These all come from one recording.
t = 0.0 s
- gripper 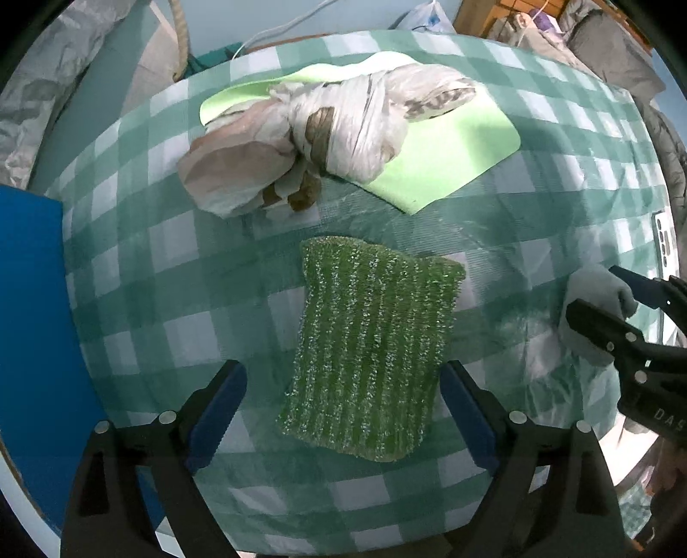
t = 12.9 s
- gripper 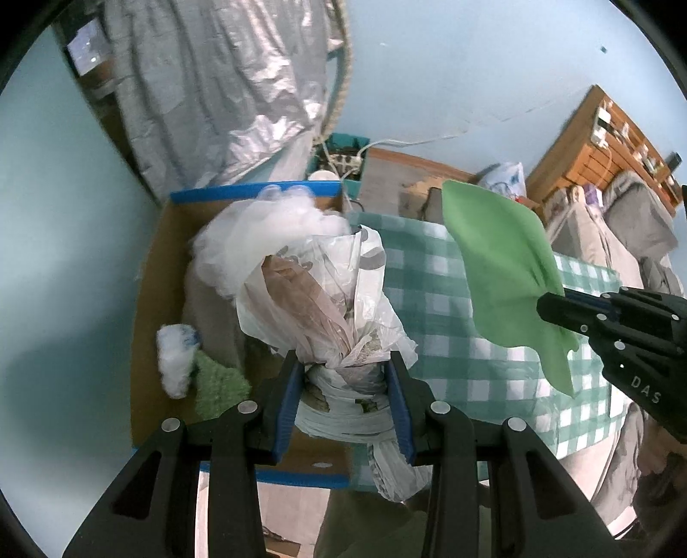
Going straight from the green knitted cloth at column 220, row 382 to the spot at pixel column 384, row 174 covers 1339 mm.
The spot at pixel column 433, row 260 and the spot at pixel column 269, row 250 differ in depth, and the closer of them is the spot at pixel column 269, row 250.
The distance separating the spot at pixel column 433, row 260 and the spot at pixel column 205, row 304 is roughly 314 mm.
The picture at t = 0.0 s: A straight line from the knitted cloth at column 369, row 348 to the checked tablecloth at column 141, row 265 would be 143 mm long.
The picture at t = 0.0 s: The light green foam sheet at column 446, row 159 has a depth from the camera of 124 mm.
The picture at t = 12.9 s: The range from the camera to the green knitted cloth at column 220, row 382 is 244 mm.
